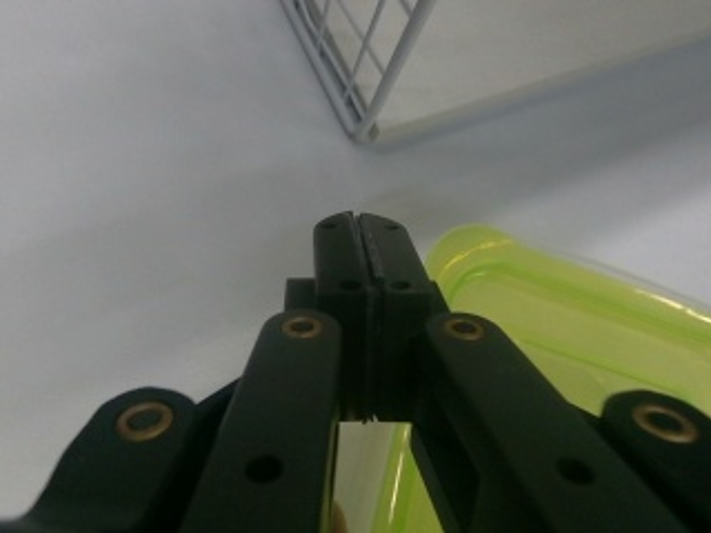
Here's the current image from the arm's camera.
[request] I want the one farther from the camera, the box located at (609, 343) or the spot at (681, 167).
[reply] spot at (681, 167)
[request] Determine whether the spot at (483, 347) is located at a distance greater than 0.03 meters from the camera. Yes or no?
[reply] Yes
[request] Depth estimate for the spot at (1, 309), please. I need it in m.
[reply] 0.142
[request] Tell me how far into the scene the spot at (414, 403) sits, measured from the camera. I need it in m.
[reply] 0.085
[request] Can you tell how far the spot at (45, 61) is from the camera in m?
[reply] 0.166
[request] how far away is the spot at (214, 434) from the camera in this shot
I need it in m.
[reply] 0.064
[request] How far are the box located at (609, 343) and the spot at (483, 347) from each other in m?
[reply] 0.136
